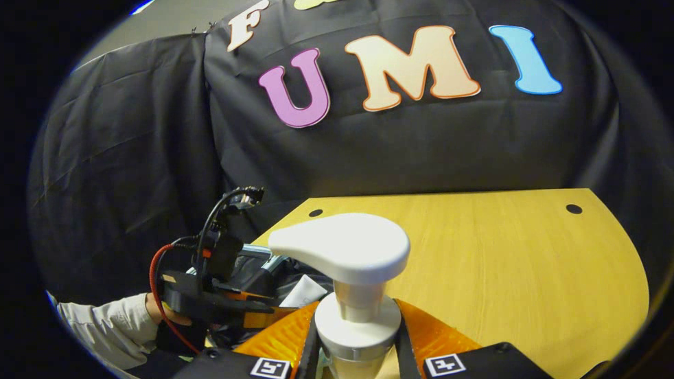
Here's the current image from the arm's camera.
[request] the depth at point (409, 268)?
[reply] 41.6 cm or so.
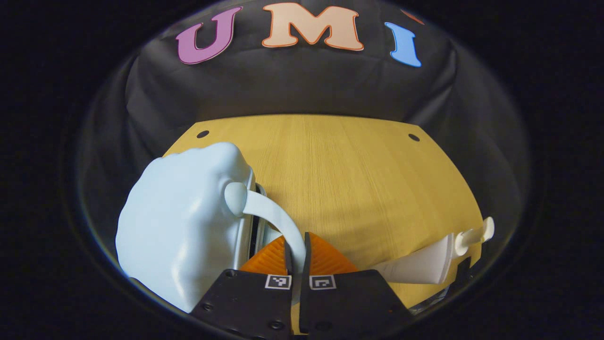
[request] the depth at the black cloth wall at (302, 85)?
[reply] 45.8 cm or so.
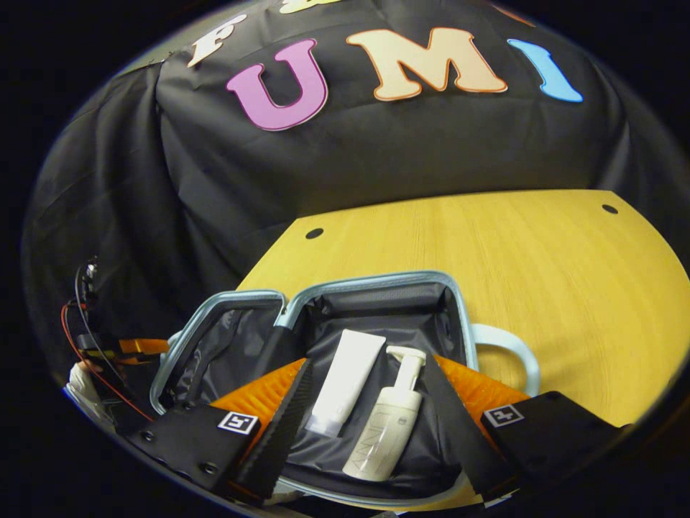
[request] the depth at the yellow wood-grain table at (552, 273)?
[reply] 27.9 cm or so.
